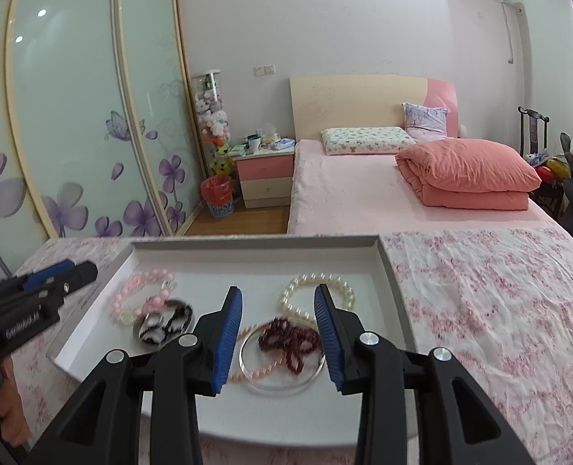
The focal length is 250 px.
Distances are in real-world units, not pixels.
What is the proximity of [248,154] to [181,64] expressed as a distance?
1.066 m

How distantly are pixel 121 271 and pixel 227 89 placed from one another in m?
2.045

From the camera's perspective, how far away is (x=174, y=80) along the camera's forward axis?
5.207 feet

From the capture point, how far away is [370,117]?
181.6cm

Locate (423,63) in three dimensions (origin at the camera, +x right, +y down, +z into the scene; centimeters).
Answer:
(119.8, -145.1, 154.5)

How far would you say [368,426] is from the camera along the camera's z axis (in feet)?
0.146

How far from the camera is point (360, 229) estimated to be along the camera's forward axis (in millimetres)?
882

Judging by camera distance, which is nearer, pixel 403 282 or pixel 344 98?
pixel 403 282

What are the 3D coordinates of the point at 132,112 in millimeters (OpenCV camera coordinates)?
(-911, -717, 1149)

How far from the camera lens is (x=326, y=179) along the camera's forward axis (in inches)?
50.43

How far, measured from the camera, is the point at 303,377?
0.170 metres

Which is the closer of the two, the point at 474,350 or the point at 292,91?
the point at 474,350

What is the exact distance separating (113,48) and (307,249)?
162.6 centimetres

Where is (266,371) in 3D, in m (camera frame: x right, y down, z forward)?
(-0.015, 0.109, 0.175)

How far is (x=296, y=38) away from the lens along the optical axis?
1.577 m

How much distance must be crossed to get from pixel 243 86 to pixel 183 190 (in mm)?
1014

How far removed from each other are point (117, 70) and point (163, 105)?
52.3cm

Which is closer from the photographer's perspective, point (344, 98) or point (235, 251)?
point (235, 251)

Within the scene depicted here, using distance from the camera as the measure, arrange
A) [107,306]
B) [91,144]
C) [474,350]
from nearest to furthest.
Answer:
[474,350], [107,306], [91,144]

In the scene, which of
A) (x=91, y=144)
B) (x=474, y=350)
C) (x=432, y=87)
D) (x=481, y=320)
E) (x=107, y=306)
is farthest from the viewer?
(x=432, y=87)

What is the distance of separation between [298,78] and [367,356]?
2.084 m

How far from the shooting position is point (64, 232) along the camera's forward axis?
0.771m

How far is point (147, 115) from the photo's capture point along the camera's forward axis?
1328mm
